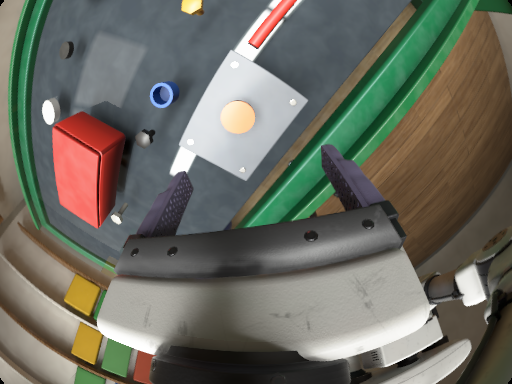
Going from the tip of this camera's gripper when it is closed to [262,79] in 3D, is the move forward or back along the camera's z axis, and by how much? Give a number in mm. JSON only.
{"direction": "forward", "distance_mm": 92}

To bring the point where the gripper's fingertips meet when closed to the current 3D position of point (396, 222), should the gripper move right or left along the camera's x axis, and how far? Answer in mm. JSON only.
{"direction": "right", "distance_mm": 64}

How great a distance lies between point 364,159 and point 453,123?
1757 mm

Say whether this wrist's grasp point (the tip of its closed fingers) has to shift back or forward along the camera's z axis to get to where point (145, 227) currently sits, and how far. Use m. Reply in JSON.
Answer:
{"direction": "back", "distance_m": 0.052}

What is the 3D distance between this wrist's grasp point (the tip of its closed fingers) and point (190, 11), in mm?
223

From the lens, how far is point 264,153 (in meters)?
0.316

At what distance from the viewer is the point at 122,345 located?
3.801ft

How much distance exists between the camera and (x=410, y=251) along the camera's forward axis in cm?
205.3

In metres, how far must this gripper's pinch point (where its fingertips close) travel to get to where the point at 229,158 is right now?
0.179

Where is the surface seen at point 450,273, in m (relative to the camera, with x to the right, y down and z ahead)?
(0.356, 0.149, 0.194)

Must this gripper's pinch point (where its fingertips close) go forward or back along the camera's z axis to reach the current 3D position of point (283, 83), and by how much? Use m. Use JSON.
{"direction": "forward", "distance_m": 0.095}

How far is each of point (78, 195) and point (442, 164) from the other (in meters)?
2.391

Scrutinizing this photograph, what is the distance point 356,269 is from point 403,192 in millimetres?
1917

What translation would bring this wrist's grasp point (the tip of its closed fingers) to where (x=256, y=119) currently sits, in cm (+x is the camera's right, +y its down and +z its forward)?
(0.3, -9.3, 13.0)

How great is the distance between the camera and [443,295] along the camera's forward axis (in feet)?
0.626

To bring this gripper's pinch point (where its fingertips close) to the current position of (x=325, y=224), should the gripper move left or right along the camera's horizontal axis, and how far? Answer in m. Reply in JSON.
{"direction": "right", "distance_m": 0.026}

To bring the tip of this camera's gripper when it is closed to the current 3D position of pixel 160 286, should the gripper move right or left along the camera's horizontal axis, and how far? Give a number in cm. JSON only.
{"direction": "left", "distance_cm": 2.9}

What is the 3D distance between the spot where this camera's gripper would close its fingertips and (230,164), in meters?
0.184

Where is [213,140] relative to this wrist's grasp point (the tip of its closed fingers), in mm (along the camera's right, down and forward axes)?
(-68, -65, 150)

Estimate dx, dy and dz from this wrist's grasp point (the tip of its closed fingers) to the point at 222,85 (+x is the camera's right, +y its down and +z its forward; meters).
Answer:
(-0.047, -0.137, 0.097)
